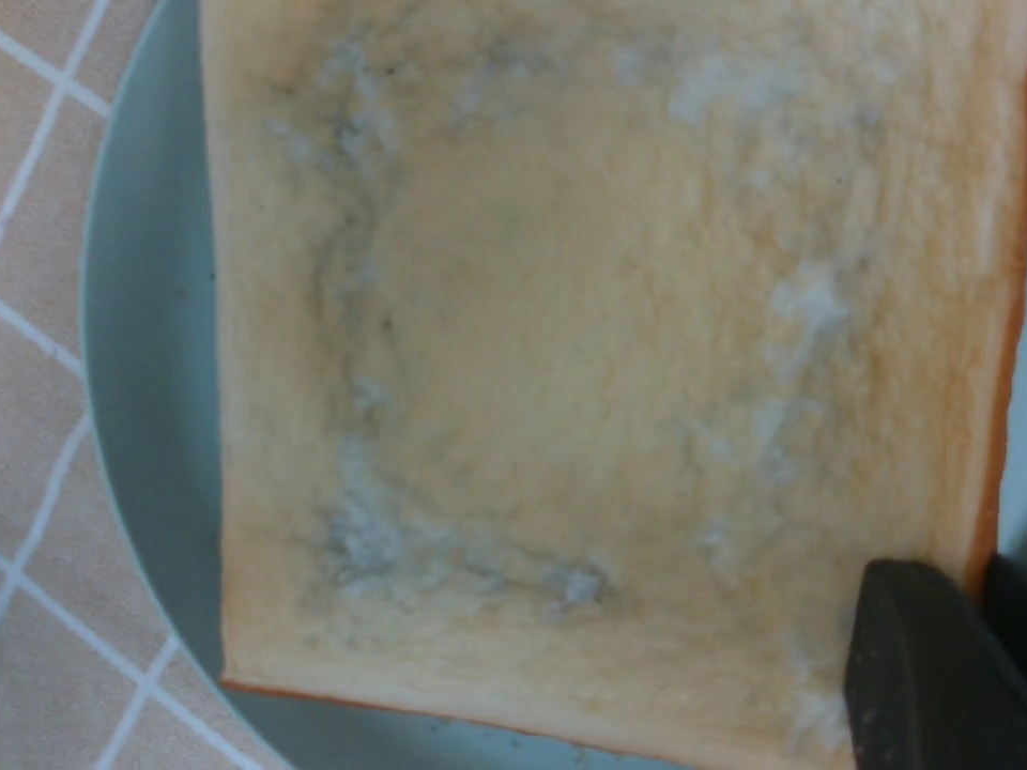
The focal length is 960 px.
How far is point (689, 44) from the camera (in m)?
0.12
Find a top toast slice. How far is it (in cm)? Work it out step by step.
Pixel: (612, 352)
Opposite edges: (220, 385), (1005, 385)
Apparent span = 1005 - 220 = 785 px
True span ≈ 10.9 cm
Depth = focal length × true span / apparent span = 960 × 10.9 / 785 = 13.3 cm
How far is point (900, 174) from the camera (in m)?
0.11
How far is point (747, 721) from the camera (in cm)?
12.0
